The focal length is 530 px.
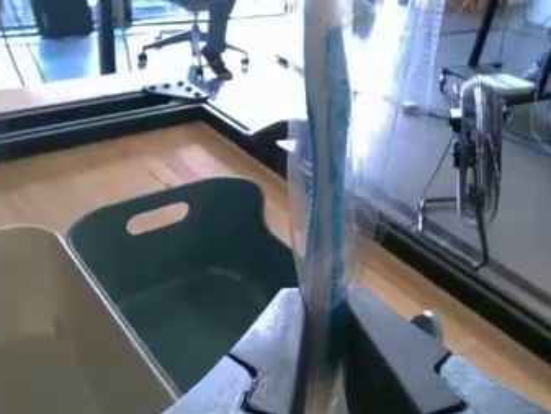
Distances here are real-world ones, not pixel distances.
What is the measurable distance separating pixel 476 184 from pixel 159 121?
1.40 m

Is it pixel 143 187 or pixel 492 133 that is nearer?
pixel 143 187

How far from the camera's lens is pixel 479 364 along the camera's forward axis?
0.36 m

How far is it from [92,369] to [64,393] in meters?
0.02

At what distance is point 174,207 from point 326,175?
0.31 m

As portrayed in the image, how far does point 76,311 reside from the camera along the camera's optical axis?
0.30 metres

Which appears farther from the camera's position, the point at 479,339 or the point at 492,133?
the point at 492,133

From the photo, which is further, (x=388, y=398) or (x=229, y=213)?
(x=229, y=213)

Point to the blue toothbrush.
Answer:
(319, 167)

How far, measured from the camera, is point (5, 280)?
12.27 inches

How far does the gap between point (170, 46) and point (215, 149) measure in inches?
107.20

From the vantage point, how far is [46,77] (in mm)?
2665

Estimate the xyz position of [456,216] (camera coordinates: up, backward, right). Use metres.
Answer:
(-0.039, -2.080, 0.714)

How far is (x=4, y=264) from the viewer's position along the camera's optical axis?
0.31 metres

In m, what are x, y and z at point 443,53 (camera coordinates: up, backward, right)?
(1.082, -3.735, 1.186)

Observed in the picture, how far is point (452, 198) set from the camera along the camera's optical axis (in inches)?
85.84

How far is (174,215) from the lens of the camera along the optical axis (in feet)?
1.25

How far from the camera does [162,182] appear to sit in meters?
0.52
